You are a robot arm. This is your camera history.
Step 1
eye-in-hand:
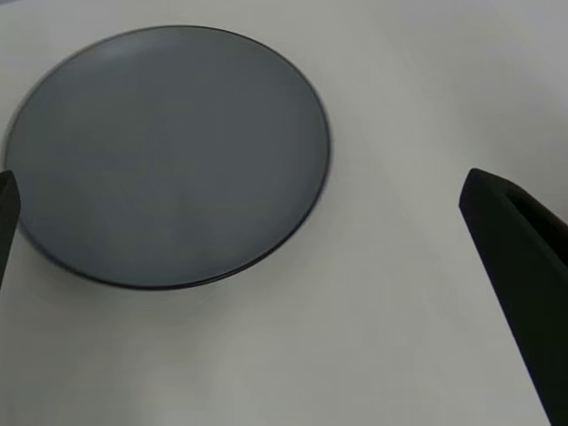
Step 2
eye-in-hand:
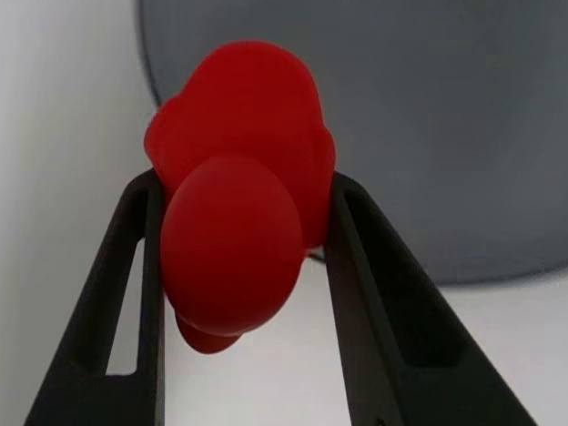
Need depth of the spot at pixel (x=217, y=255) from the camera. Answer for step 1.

367 millimeters

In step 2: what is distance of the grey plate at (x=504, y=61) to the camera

227 millimeters

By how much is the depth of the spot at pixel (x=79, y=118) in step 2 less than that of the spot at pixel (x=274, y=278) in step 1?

116 millimeters

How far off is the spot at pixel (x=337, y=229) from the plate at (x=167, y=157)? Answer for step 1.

127 millimeters

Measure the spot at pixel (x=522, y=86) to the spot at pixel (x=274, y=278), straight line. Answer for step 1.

244 millimeters

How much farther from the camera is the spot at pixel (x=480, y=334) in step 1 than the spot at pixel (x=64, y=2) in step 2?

99 millimeters

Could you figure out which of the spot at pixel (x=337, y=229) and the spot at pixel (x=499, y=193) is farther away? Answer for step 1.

the spot at pixel (x=337, y=229)

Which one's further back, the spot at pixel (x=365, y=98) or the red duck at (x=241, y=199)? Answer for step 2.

the spot at pixel (x=365, y=98)

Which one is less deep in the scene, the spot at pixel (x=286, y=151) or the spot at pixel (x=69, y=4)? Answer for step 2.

the spot at pixel (x=286, y=151)

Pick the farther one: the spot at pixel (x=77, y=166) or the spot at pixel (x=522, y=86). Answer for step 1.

the spot at pixel (x=522, y=86)

